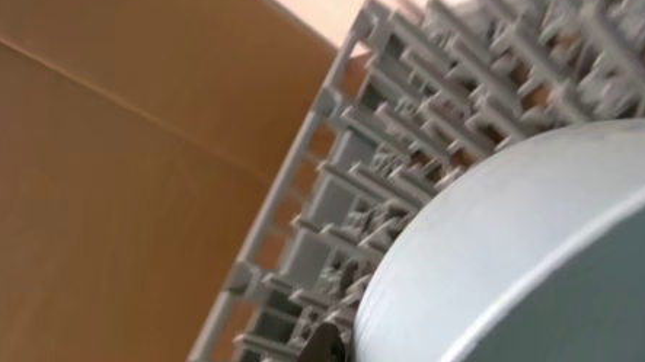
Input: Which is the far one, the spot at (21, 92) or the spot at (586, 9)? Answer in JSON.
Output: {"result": "spot at (21, 92)"}
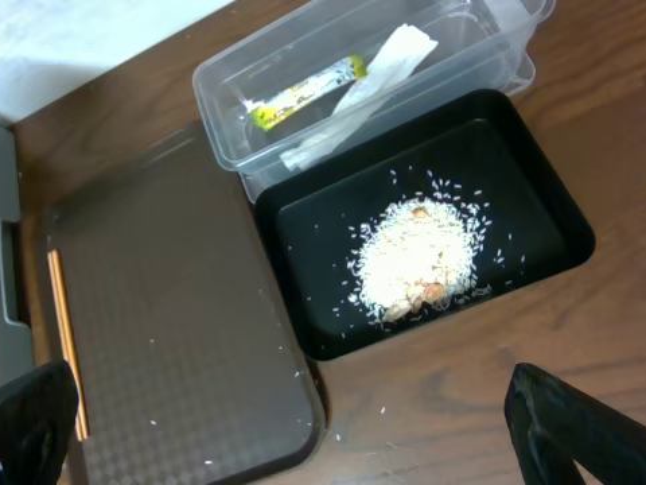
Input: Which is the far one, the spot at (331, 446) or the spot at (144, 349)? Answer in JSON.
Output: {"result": "spot at (144, 349)"}
